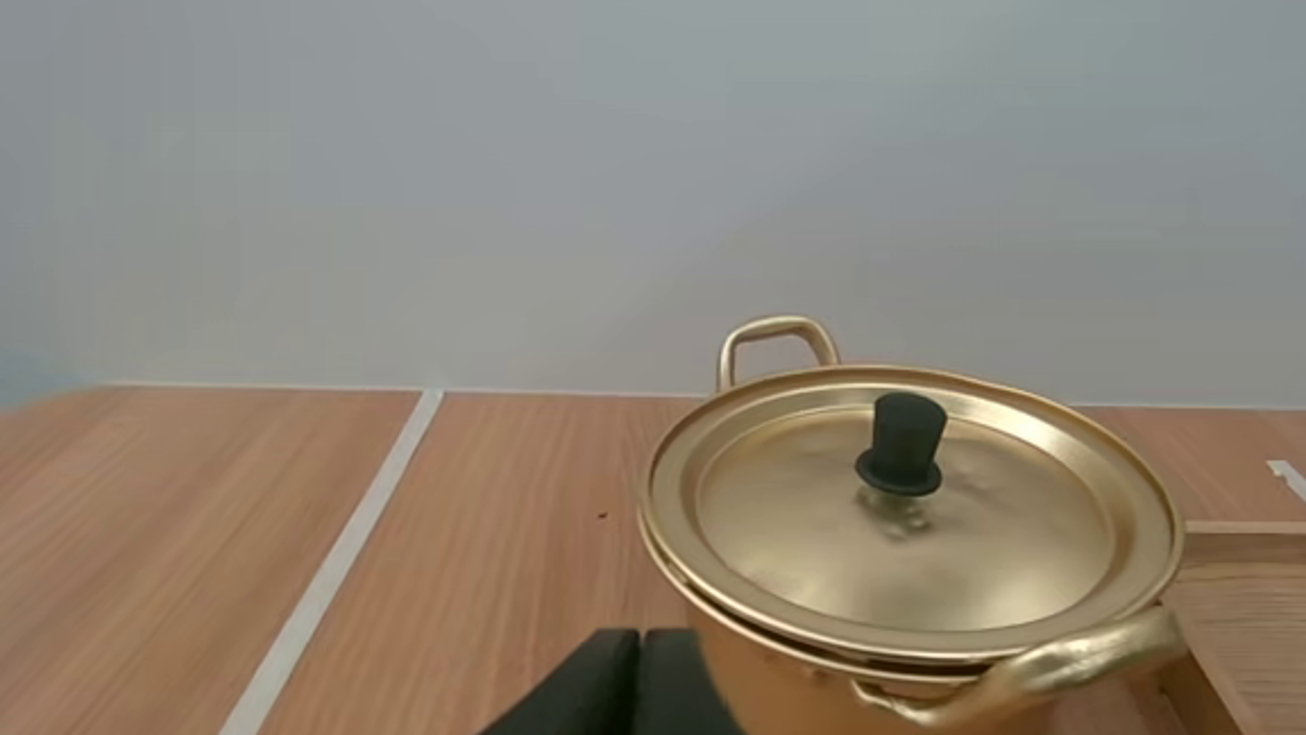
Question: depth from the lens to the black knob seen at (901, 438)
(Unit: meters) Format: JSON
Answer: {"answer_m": 0.272}

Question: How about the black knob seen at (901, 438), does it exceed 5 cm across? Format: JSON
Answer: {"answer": false}

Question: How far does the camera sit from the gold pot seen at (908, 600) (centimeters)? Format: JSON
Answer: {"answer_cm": 24.2}

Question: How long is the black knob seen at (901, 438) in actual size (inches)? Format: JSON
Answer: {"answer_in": 1.3}

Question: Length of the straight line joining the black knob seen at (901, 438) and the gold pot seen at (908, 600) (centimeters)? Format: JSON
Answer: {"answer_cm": 5.4}

